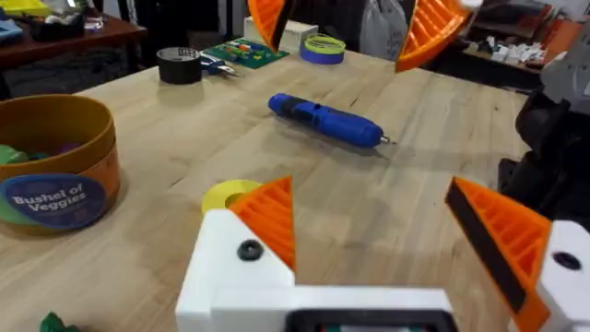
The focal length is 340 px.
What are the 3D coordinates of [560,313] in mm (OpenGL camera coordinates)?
(95, -51, -118)

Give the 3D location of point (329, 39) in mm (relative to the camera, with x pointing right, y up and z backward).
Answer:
(102, 359, -924)

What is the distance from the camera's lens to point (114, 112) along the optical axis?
1.837 feet

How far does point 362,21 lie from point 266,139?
1.254m

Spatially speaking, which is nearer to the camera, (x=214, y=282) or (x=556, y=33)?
(x=214, y=282)

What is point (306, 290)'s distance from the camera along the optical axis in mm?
105

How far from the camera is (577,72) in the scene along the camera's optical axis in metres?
0.317

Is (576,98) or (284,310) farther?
(576,98)

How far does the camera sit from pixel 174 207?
0.395 metres

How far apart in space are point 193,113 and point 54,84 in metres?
2.738

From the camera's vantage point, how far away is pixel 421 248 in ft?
1.249

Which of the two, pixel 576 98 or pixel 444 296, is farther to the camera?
pixel 576 98

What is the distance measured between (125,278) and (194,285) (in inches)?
9.35

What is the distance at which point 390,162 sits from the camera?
0.520 meters

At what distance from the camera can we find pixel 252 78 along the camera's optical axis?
74.0cm

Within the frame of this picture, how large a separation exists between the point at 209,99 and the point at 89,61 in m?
3.118

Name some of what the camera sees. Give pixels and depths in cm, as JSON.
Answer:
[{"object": "blue screwdriver", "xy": [324, 121], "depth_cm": 54.6}, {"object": "brown bucket", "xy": [55, 160], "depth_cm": 29.2}]

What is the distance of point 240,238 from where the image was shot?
0.460 ft
